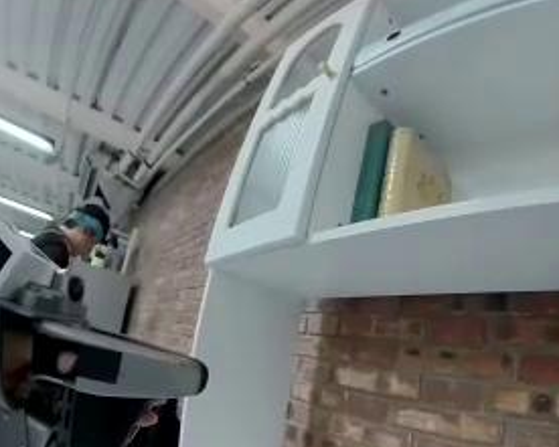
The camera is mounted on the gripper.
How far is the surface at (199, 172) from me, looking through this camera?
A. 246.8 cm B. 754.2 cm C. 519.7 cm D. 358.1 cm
A
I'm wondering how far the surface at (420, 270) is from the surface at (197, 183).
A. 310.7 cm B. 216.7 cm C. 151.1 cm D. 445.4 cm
B
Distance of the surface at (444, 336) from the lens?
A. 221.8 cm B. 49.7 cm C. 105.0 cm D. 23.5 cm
B
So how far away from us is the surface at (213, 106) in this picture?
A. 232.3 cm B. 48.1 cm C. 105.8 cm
A
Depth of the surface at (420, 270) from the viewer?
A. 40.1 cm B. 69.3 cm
A
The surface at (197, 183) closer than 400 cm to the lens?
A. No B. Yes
B
